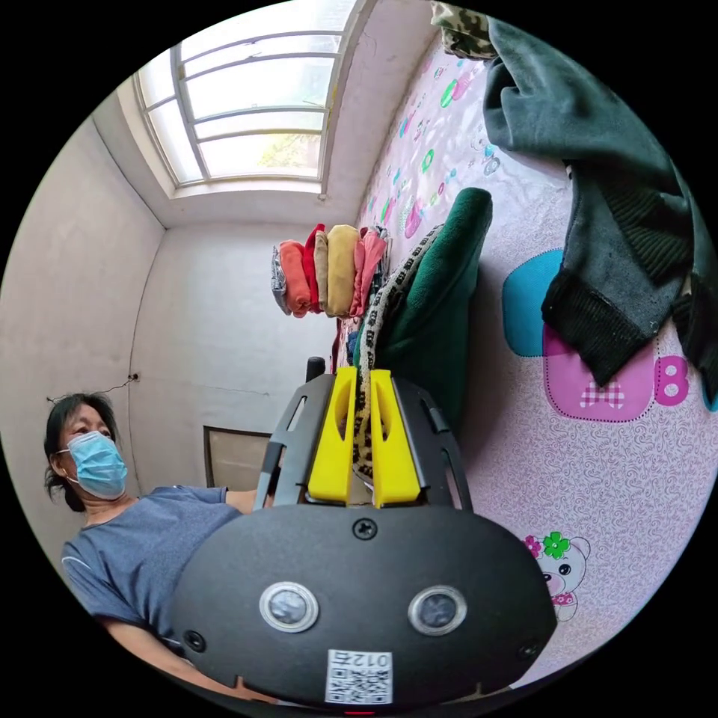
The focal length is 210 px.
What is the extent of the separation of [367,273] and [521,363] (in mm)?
815

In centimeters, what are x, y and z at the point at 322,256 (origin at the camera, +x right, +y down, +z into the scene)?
(-19.2, -54.9, 95.9)

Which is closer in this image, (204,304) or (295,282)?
(295,282)

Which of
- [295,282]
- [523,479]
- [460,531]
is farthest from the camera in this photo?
[295,282]

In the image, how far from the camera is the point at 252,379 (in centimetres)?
244.1

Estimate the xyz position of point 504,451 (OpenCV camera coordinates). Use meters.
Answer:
(0.214, 0.126, 0.253)

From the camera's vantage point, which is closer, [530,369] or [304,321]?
[530,369]

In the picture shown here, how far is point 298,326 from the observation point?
2.640 m

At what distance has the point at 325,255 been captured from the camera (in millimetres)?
963

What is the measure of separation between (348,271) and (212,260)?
2.813 m

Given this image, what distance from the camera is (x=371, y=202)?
163.3 centimetres

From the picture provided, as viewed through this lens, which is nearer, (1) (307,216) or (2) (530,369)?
(2) (530,369)

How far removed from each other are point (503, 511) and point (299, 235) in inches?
139.89

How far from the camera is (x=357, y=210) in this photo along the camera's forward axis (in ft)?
7.934

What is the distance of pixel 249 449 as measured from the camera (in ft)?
7.822

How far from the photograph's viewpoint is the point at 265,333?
2.527 meters

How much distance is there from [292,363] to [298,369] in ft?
0.356

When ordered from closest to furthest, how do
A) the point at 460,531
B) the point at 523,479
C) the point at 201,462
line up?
the point at 460,531
the point at 523,479
the point at 201,462

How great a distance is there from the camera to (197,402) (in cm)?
224.3

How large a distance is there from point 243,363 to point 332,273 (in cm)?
205.2

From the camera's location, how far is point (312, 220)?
2.634 meters

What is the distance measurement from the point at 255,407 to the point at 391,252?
2364 millimetres

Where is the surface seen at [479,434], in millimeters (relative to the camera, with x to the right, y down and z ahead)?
(199, 115, 309)
